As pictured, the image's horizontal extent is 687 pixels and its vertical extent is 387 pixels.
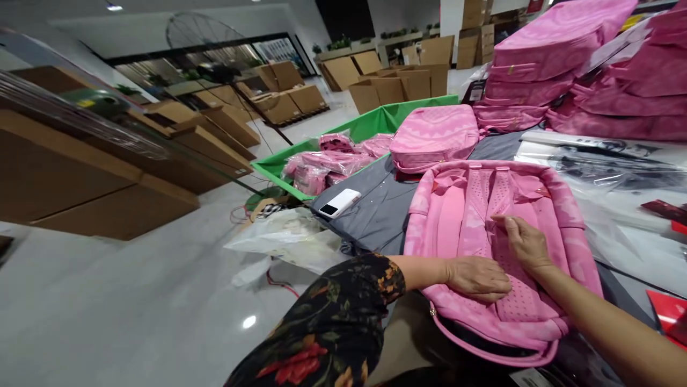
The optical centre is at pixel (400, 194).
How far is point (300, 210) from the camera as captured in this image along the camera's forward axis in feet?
2.845

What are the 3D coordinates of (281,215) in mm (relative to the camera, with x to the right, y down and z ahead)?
(-598, 142, 848)

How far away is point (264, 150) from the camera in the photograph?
9.951 feet

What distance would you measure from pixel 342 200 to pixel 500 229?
1.547 feet

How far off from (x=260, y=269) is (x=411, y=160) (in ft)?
5.040

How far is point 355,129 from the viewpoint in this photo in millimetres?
1966

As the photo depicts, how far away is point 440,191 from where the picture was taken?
474 mm

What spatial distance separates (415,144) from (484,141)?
1.067ft

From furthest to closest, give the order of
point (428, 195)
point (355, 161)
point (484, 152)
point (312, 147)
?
point (312, 147), point (355, 161), point (484, 152), point (428, 195)

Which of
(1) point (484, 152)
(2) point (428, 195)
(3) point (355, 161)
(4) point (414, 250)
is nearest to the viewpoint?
(4) point (414, 250)

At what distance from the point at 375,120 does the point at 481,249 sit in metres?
2.304

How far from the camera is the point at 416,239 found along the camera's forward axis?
1.267 ft

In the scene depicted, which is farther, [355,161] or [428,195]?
[355,161]

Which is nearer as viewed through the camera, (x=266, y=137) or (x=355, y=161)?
(x=355, y=161)

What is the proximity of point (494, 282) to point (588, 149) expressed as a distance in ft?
2.333

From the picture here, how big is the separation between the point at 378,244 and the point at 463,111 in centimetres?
78.4

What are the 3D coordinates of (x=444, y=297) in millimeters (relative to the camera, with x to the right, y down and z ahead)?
(77, 236, 290)

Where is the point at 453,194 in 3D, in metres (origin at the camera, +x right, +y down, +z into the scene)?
(0.149, 0.000, 0.471)

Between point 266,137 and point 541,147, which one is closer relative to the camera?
point 541,147

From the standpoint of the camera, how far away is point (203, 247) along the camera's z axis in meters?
1.747

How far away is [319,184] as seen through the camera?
1113mm

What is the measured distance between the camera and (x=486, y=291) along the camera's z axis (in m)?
0.280

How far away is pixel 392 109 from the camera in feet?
6.630
